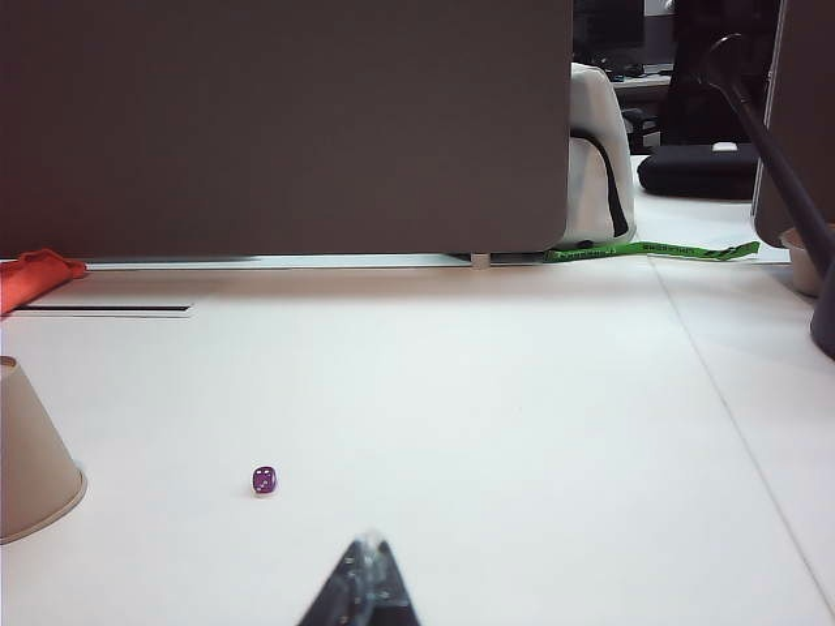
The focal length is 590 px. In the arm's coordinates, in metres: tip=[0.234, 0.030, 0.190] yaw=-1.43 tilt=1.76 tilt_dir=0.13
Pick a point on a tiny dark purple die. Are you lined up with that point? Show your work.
Tiny dark purple die: at (265, 475)
Going straight down, the gripper lands: below the picture
Error right in the picture ≈ -0.107 m
Error up in the picture ≈ 0.232 m
Picture right, in the arm's axes = (cos(yaw), sin(yaw)) = (cos(-1.43), sin(-1.43)) = (0.140, -0.990)
Picture up, in the arm's axes = (-sin(yaw), cos(yaw)) = (0.990, 0.140)
Move = error right * picture right + error up * picture up = -0.107 * (0.140, -0.990) + 0.232 * (0.990, 0.140) = (0.215, 0.138) m
New position = tip + move = (0.234, 0.030) + (0.215, 0.138) = (0.449, 0.168) m
Distance to move = sqrt(0.215^2 + 0.138^2) = 0.255 m
Lined up (within 0.02 m)? 0.255 >= 0.02, so no
